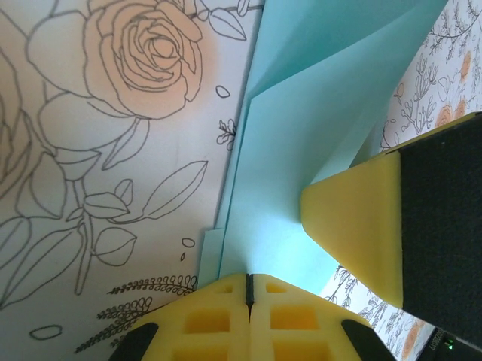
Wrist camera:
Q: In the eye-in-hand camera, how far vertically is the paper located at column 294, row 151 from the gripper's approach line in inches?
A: Approximately 1.5 in up.
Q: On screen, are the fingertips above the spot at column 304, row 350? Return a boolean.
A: True.
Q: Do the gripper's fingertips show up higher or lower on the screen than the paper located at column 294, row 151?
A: In the image, the gripper's fingertips appear lower than the paper located at column 294, row 151.
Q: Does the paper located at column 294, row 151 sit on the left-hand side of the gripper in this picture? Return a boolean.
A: false
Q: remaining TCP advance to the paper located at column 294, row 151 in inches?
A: About 0.9 in, forward only.
